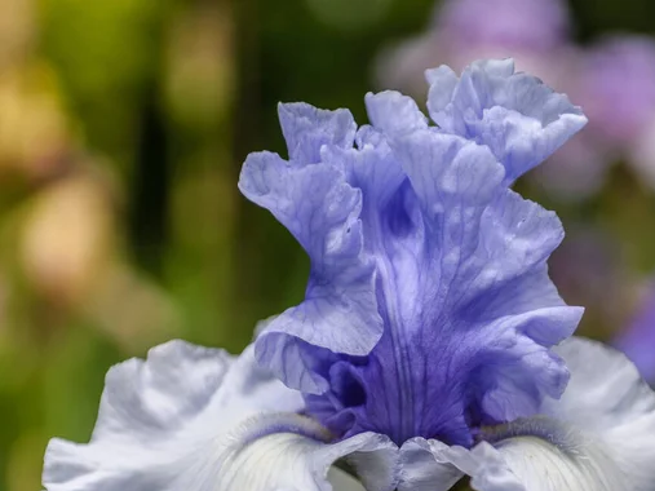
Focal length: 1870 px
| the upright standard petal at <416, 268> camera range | 37.4 cm |
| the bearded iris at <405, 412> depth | 37.7 cm |
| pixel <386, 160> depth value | 37.1 cm |
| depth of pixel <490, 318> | 37.1 cm |
